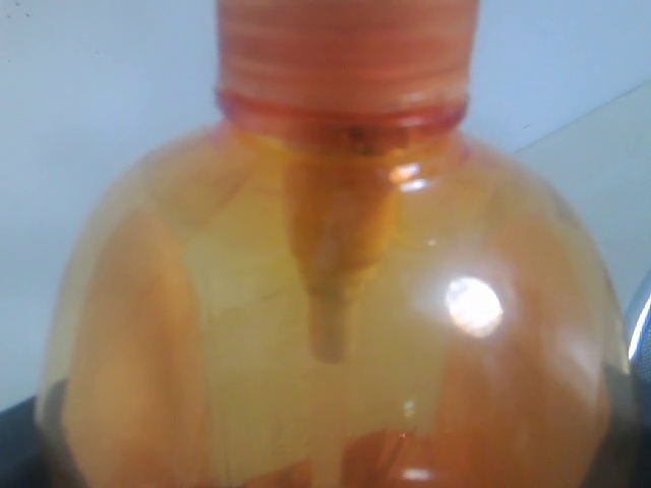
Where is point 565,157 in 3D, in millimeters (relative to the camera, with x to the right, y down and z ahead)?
(177, -47, 370)

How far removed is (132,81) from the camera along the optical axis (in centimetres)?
35.4

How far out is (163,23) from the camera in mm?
336

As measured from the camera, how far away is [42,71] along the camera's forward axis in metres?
0.347

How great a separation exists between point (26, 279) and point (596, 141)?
46.4 cm

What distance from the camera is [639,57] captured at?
37.1 centimetres

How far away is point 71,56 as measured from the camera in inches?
13.51

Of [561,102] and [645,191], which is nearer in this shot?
[645,191]

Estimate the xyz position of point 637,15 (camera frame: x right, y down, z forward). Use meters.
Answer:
(0.221, -0.145, 0.356)

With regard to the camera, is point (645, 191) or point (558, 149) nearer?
point (645, 191)

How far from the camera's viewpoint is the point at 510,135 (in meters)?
0.399

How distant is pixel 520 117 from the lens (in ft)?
1.280

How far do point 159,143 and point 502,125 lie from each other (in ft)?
0.869

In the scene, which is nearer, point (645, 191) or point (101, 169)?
point (645, 191)

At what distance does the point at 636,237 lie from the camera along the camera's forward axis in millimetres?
283

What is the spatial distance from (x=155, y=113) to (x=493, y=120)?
0.256m

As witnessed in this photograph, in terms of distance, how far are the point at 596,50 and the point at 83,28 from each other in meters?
0.358
